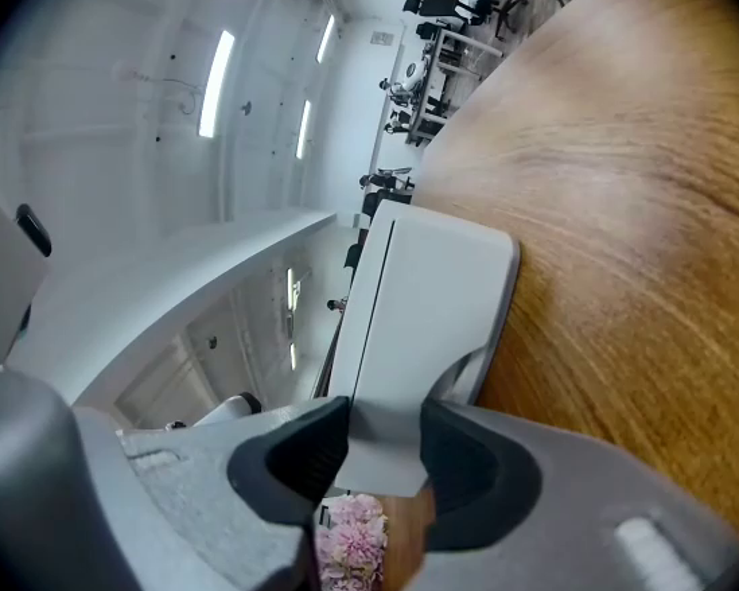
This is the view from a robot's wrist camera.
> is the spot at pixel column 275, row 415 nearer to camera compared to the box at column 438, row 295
yes
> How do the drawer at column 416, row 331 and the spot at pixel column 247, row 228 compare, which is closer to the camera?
drawer at column 416, row 331
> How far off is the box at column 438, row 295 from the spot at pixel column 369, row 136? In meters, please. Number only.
6.285
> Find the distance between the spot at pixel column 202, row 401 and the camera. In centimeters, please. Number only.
315.9
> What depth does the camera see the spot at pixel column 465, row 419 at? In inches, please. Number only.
2.7
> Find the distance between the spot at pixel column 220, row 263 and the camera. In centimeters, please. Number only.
206.2
